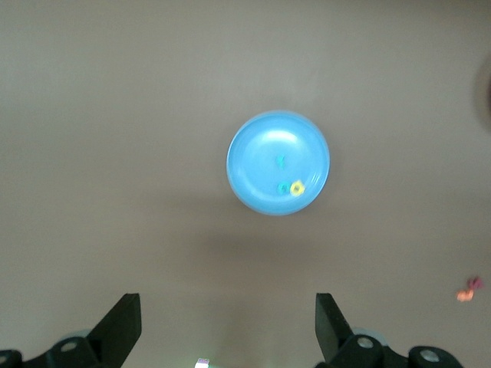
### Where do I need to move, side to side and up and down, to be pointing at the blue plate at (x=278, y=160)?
Right by 7.1 cm, then up by 7.7 cm.

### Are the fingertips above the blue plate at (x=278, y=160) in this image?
No.

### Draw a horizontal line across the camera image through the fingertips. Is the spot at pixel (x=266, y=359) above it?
No.

